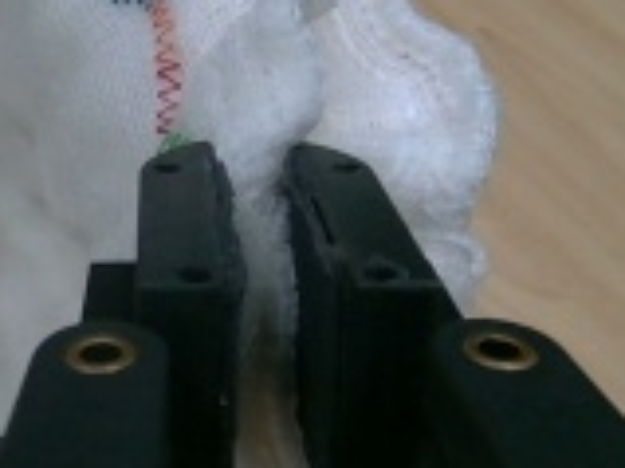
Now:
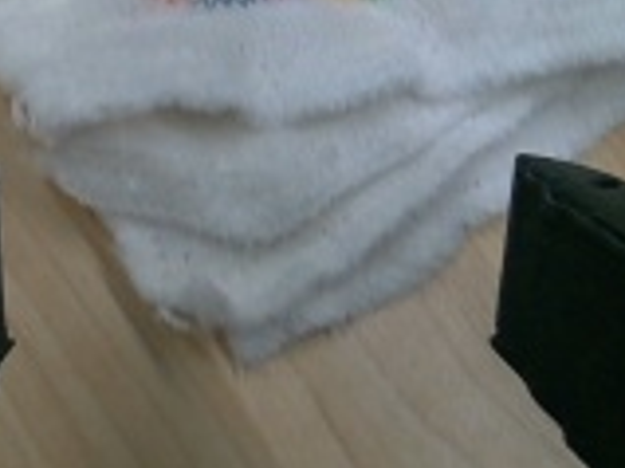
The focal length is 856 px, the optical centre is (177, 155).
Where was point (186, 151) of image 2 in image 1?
hidden
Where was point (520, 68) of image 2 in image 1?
hidden
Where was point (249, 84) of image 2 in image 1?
hidden
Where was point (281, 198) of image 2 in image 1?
hidden
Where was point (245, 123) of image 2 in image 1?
hidden
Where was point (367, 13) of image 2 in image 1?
hidden
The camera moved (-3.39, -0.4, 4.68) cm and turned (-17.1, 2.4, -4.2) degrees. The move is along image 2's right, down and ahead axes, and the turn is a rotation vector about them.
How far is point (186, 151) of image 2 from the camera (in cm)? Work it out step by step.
In image 1: hidden, so can't triangulate
Depth by eye: about 14.5 cm
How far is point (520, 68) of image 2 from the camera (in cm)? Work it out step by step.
In image 1: hidden, so can't triangulate
Depth by eye: about 15.9 cm
